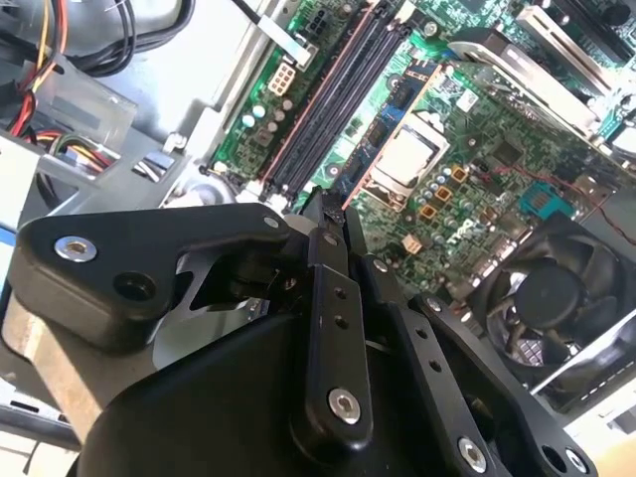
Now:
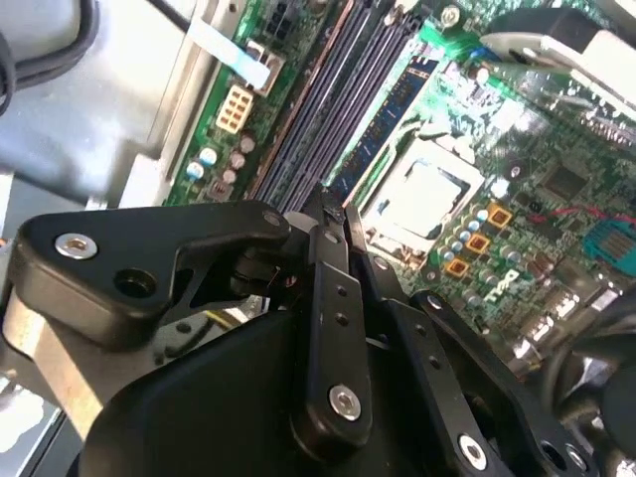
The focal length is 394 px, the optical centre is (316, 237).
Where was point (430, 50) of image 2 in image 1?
[416, 50]
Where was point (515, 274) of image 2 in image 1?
[470, 223]
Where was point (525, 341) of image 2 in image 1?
[476, 278]
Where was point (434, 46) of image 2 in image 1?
[419, 48]
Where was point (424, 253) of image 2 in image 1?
[405, 199]
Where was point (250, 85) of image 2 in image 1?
[294, 63]
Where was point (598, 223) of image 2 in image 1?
[530, 186]
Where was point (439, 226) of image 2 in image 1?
[416, 177]
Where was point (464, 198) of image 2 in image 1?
[435, 158]
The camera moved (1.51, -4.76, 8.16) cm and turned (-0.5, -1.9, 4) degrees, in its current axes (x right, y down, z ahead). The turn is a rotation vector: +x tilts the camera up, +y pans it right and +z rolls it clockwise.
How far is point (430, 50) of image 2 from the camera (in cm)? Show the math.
Match in image 1: (416, 50)
Lens distortion: small
Without the rotation = (416, 50) rotated by (0.5, 1.9, -4) degrees = (417, 37)
Parallax in x = 417 - 430 = -13 px
Pixels from centre = 417 - 316 = 101 px
Depth = (focal length × move right - pixels from centre × move ahead) / parallax = (394 × 1.51 - 101 × 8.16) / (-13) = (594.94 - 824.16) / (-13) = -229.22 / (-13) = 17.6 cm
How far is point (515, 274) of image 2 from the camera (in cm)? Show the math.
Match in image 1: (470, 223)
Lens distortion: small
Without the rotation = (470, 223) rotated by (0.5, 1.9, -4) degrees = (484, 208)
Parallax in y = 208 - 274 = -66 px
Pixels from centre = 208 - 237 = -29 px
Depth = (focal length × move down - pixels from centre × move ahead) / parallax = (394 × (-4.76) - (-29) × 8.16) / (-66) = (-1875.44 - (-236.64)) / (-66) = -1638.8 / (-66) = 24.8 cm
